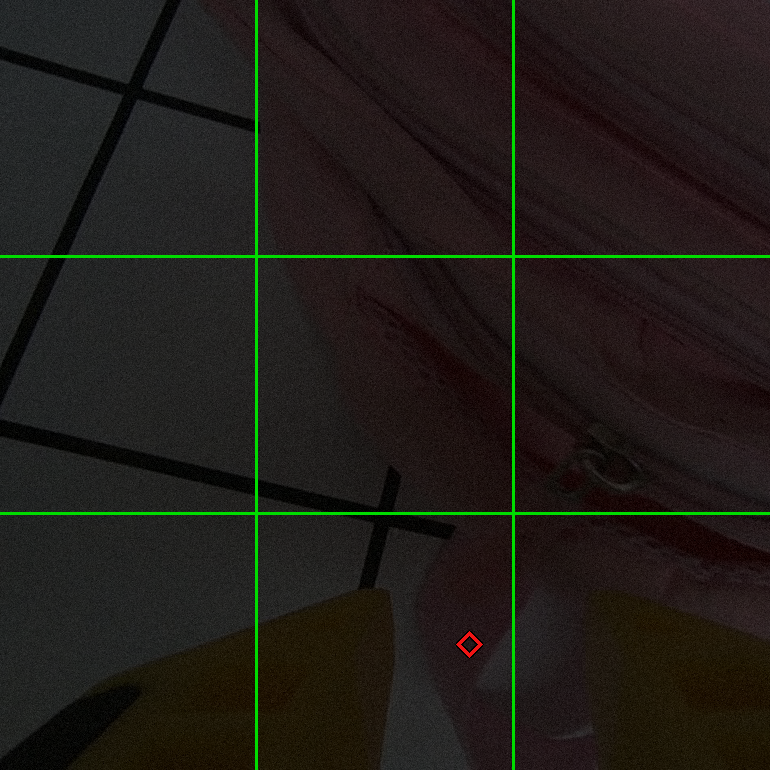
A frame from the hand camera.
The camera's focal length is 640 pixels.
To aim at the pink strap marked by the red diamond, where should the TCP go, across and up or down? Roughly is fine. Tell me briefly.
Correction is 0 cm to the left and 5 cm down.
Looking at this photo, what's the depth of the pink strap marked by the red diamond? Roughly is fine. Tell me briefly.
Somewhere near 15 cm.
